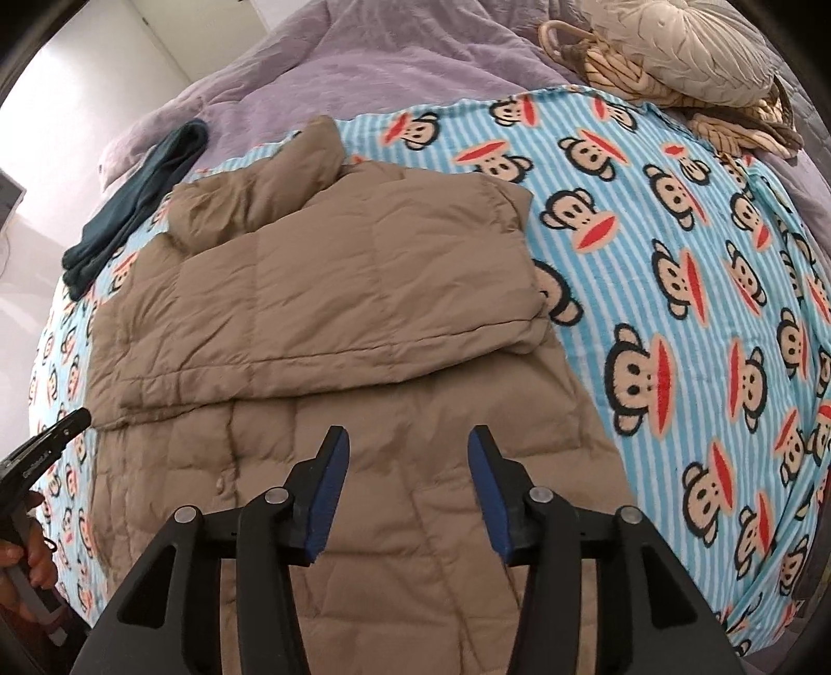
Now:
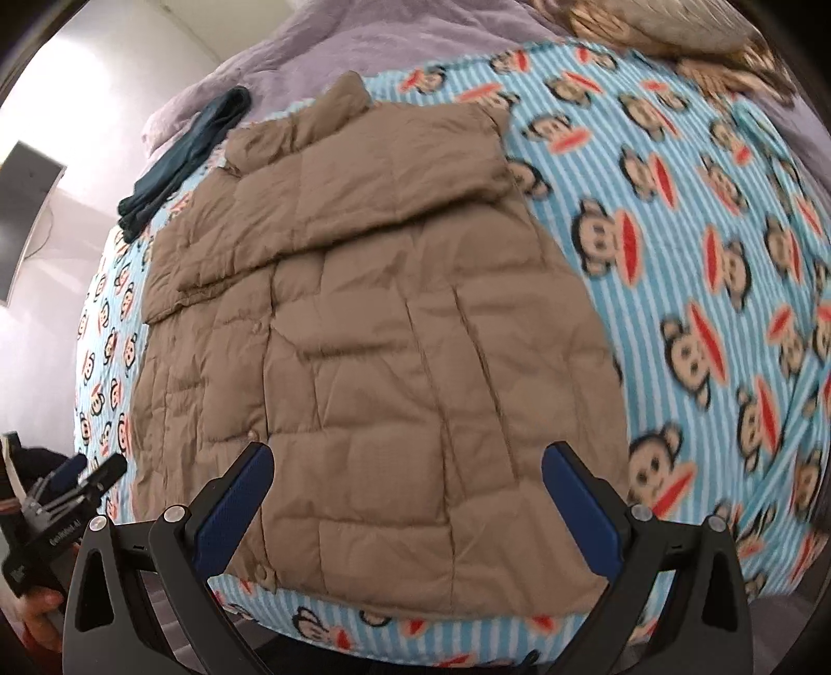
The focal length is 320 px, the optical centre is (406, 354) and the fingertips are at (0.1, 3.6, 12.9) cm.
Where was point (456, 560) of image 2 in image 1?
out of view
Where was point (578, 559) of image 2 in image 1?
out of view
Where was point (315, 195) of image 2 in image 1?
[277, 316]
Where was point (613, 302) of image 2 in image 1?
[642, 462]
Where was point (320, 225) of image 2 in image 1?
[287, 372]
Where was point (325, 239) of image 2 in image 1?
[296, 392]
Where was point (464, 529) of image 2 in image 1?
out of view
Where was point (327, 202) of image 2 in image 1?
[295, 335]
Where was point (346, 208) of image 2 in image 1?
[322, 351]
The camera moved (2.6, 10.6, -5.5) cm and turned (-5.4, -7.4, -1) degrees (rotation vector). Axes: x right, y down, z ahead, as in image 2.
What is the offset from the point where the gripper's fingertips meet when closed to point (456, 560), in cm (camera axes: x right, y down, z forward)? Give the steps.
Same point in image 1: out of view, so can't triangulate
Depth by eye ≈ 18.1 cm
Right of the camera ≈ 3.3 cm
Down from the camera ≈ 13.8 cm
From the fingertips = (right, down, depth) − fingertips = (3.3, 13.8, 18.1) − (0.1, 3.6, 12.9) = (3.2, 10.2, 5.2) cm
Would closing now pinch that exact spot? no
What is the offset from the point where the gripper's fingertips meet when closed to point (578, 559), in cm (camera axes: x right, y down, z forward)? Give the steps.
Same point in image 1: out of view, so can't triangulate
Depth by eye ≈ 15.2 cm
Right of the camera ≈ 11.0 cm
Down from the camera ≈ 13.2 cm
From the fingertips = (right, down, depth) − fingertips = (11.0, 13.2, 15.2) − (0.1, 3.6, 12.9) = (10.9, 9.6, 2.3) cm
Would closing now pinch that exact spot? no
